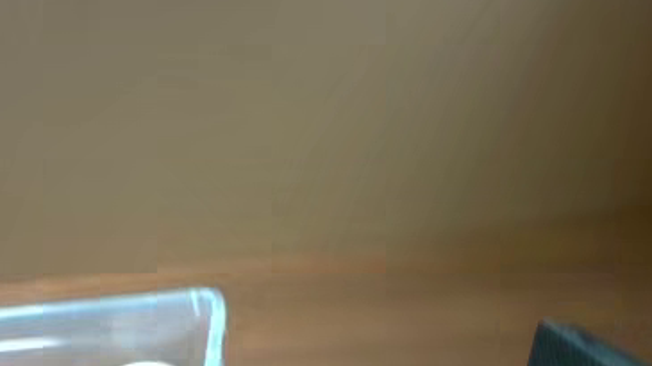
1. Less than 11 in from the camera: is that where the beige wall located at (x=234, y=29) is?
no
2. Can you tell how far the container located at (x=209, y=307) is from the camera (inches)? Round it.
The container located at (x=209, y=307) sits about 22 in away.
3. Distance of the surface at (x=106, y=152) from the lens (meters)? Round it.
0.73 m or so.
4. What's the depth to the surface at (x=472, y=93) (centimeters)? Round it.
74 cm, roughly.
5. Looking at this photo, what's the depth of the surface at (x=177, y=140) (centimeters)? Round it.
The depth is 73 cm.
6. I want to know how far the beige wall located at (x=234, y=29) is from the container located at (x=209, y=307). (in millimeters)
It's about 318 mm.
